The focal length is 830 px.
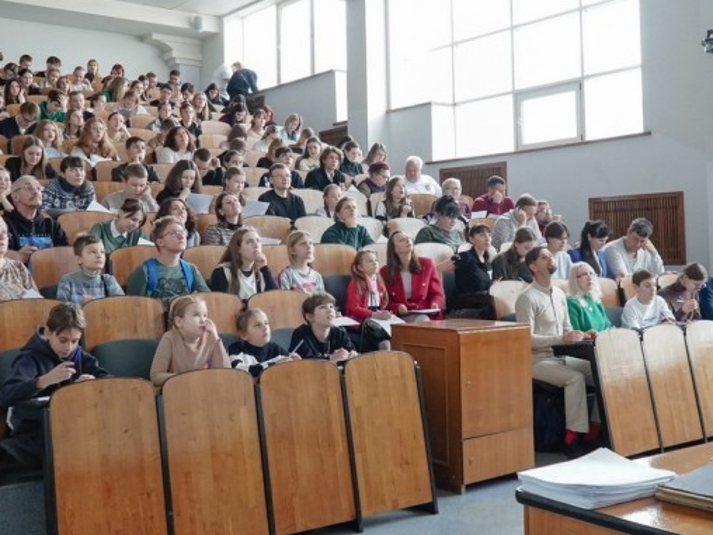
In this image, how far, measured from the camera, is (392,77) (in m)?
10.5

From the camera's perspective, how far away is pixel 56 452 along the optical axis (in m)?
2.69

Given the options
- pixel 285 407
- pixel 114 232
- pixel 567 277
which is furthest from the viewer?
pixel 567 277

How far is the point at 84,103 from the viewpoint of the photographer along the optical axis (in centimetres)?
811

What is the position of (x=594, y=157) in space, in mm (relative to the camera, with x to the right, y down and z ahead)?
(2298, -1058, 7955)

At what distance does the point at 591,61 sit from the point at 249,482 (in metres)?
6.71

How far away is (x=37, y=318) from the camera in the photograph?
3366mm

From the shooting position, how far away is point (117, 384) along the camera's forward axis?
2.85 metres

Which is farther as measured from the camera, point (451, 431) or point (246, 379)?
point (451, 431)

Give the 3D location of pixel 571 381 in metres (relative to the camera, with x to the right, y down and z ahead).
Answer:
(1.15, 0.60, 4.42)

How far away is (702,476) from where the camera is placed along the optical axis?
3.97 ft

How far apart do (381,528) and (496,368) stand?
95cm

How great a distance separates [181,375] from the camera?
2990 mm

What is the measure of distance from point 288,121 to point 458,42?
2.33 m

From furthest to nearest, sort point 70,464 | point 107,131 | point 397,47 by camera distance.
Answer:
point 397,47
point 107,131
point 70,464

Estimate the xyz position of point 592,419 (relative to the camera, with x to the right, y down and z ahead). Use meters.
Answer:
(1.28, 0.82, 4.52)

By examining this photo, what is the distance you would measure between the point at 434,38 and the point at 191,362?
7.83 meters

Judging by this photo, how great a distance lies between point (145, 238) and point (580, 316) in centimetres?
261

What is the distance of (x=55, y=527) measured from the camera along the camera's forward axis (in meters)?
2.64

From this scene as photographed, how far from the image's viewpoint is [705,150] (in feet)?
23.1

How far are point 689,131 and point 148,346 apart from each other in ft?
18.0

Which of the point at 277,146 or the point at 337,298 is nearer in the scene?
the point at 337,298

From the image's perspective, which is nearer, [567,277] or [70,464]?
[70,464]
